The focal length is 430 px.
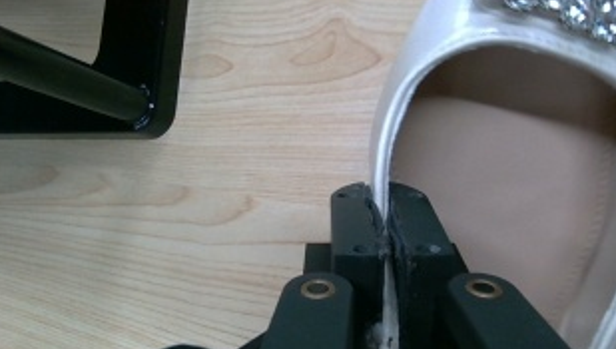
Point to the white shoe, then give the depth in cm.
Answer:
[517, 258], 12.9 cm

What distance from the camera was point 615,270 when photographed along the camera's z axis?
4.16 inches

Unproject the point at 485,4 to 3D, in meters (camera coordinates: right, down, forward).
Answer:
(0.042, -0.040, 0.102)

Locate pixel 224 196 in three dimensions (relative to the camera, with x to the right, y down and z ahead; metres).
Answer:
(-0.035, 0.010, 0.188)

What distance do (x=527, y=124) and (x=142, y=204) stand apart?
0.544ft

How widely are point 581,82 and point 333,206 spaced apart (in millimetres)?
87

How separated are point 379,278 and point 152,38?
167 millimetres

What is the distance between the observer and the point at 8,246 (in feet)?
0.788

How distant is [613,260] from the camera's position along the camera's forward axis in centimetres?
10.7

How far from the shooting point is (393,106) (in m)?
0.109

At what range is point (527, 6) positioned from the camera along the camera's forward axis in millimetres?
95

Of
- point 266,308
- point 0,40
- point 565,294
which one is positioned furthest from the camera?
point 266,308

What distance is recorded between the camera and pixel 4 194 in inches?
9.73

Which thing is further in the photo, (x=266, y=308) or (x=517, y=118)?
(x=266, y=308)

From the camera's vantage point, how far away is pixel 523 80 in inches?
5.35

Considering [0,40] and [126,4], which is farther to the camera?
[126,4]

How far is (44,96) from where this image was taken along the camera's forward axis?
8.99 inches

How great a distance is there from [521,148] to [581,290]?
0.046m
